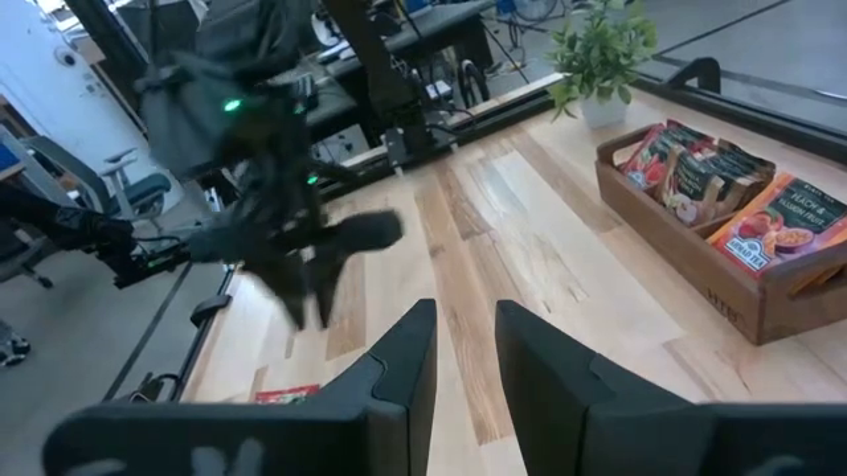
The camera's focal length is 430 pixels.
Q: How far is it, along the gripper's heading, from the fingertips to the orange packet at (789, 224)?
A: Close to 7.1 in.
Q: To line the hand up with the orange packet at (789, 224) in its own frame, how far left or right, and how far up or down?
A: Shift 9.3 in right and 1.4 in down.
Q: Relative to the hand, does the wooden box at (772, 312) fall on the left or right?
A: The answer is right.
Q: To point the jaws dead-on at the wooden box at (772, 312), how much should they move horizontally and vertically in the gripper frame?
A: You'd move 8.6 in right and 3.4 in down.
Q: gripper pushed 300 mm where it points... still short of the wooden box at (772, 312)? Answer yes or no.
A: No.
